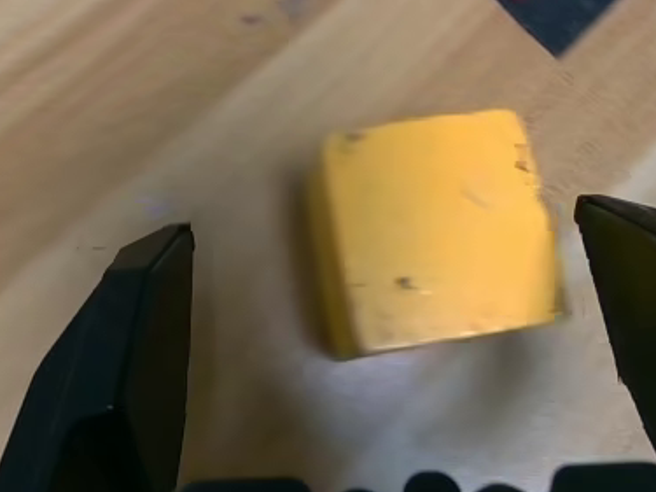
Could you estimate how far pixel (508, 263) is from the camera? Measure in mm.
Approximately 122mm.
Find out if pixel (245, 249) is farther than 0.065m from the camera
yes
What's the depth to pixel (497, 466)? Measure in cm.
15cm from the camera.
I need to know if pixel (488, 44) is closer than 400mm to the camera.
yes
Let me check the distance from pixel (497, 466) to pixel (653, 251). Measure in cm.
Roughly 7cm.
